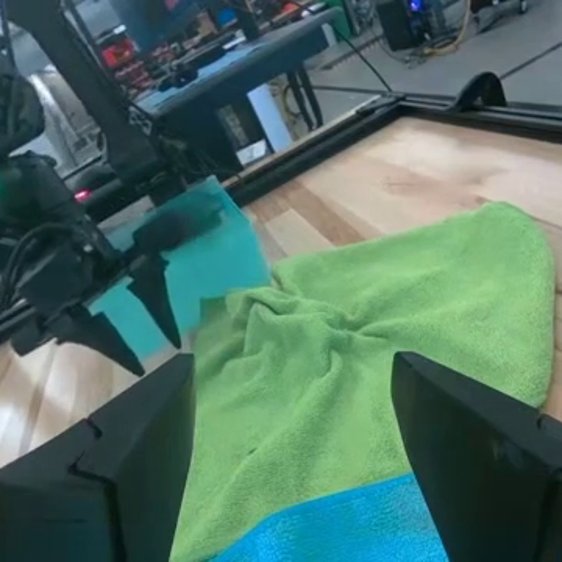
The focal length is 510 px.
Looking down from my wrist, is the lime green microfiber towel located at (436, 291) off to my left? Nope
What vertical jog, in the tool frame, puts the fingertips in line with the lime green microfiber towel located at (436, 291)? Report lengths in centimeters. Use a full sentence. The up/down offset of the lime green microfiber towel located at (436, 291) from the tool axis, in the gripper's own frame, is 7.9 cm down.
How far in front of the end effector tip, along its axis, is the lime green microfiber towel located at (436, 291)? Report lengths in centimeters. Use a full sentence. The along-axis distance from the fingertips to the lime green microfiber towel located at (436, 291) works out to 24.8 cm.
